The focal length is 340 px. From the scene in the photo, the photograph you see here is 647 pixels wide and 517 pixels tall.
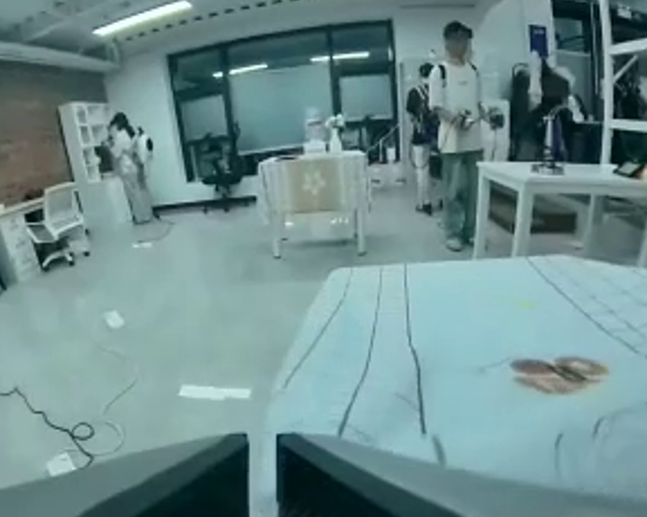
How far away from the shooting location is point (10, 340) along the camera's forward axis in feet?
5.125

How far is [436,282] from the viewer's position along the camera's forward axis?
2.334ft

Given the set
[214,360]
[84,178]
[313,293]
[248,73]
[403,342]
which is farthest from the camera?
[248,73]

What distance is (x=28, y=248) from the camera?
101.32 inches

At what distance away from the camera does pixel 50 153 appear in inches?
131.50

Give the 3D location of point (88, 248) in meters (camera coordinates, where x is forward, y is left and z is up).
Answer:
(3.190, 2.594, 0.120)

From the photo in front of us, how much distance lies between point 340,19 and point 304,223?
3.029 meters

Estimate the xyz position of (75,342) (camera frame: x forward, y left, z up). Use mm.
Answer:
(1593, 1418, -499)

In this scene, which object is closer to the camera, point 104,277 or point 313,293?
point 313,293

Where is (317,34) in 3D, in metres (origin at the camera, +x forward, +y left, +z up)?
(4.235, -0.018, 3.101)

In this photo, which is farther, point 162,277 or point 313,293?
point 162,277

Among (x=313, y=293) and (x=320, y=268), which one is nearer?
(x=313, y=293)

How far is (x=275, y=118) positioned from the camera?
15.343 feet

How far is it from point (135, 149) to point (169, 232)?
1490 mm

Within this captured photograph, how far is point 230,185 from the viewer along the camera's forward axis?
4729mm

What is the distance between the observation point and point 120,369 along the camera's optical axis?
140.1cm

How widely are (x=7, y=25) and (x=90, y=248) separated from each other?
284.7 centimetres

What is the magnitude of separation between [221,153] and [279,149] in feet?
2.858

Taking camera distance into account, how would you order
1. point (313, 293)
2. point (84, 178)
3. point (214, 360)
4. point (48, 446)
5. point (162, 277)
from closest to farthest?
point (48, 446) < point (214, 360) < point (313, 293) < point (162, 277) < point (84, 178)

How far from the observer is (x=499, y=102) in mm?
4148

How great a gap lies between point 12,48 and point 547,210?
18.986 feet

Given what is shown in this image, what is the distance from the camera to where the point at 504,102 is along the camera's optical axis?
13.609 feet

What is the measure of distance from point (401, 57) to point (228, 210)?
10.563 ft
